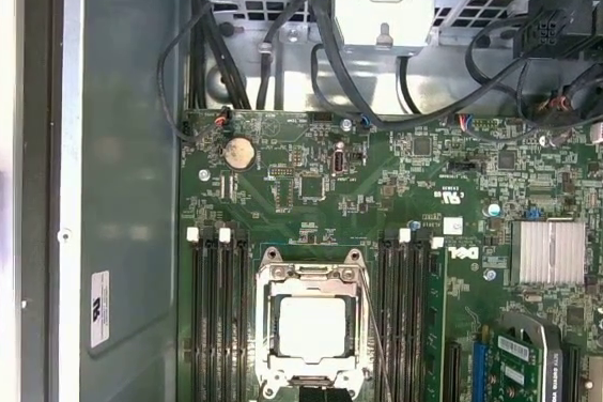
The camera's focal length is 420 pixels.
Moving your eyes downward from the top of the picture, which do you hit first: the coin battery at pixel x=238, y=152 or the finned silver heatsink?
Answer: The coin battery.
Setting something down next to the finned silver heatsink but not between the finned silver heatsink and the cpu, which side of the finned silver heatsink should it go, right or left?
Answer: Right.
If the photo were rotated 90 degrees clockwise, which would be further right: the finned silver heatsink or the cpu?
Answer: The finned silver heatsink.
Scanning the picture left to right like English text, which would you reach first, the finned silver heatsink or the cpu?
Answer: The cpu.
